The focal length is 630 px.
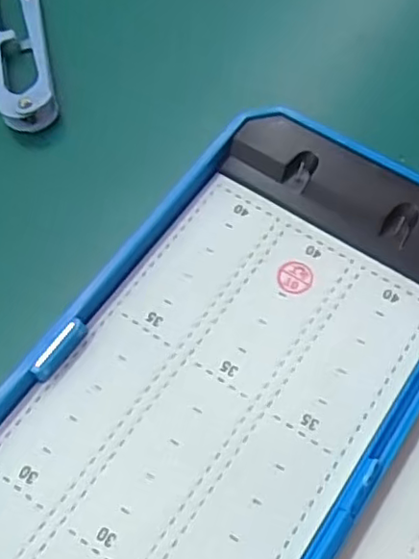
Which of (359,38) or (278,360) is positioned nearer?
(278,360)

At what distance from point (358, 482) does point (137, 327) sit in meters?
0.072

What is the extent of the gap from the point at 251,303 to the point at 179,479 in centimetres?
5.2

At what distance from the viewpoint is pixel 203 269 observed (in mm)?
184

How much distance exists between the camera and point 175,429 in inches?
6.45

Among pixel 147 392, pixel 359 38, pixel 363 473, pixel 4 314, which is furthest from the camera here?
pixel 359 38

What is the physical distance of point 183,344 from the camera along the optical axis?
174 mm

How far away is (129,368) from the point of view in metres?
0.172

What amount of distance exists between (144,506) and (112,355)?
0.041 meters

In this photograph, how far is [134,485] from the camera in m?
0.158

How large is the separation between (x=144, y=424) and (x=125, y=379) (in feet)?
0.045

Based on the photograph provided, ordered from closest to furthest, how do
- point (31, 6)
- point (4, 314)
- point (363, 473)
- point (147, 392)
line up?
point (363, 473) → point (147, 392) → point (31, 6) → point (4, 314)

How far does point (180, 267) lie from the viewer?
0.607ft

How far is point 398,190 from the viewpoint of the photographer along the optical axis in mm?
186

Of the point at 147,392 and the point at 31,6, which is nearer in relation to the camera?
the point at 147,392

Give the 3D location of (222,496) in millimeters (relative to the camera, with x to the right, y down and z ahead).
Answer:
(3, 54, 155)

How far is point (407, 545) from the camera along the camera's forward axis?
0.147 meters

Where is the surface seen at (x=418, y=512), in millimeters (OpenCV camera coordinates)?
(51, 56, 150)

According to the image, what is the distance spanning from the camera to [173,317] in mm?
178

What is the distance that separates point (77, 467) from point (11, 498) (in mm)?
17

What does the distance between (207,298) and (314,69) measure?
0.189m

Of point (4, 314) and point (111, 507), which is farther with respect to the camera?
point (4, 314)

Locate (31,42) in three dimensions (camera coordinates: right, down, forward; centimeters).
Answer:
(-6.5, -8.6, 23.3)
